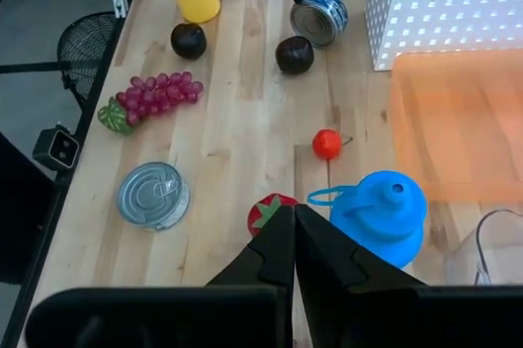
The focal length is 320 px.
- Suppose the image is rotated 180 degrees. Which of the blue bottle located at (379,208) or the small red fruit located at (327,139) would end up nearer the bottom edge?
= the small red fruit
- If you scatter-plot the objects' pixel coordinates on matplotlib's default y-up axes without inverting them, which of the small red fruit located at (327,139) or the blue bottle located at (379,208) is plotted higher?
= the blue bottle
- Is it false that the small red fruit located at (327,139) is closer to the camera than the blue bottle located at (379,208)?
= yes
- Suppose the blue bottle located at (379,208) and the small red fruit located at (327,139) traded spots. Would the blue bottle located at (379,208) then be nearer the camera than the small red fruit located at (327,139)?
= no
